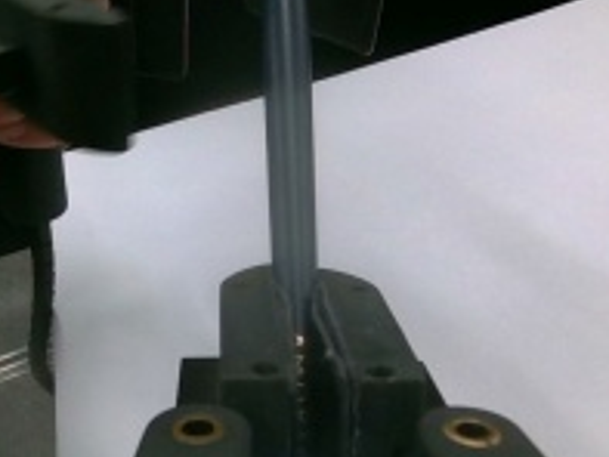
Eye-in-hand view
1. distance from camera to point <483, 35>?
Approx. 57.8 centimeters.
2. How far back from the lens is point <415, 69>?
Approx. 54.3 centimeters.
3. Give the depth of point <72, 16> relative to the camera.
Approx. 10.0 centimeters.
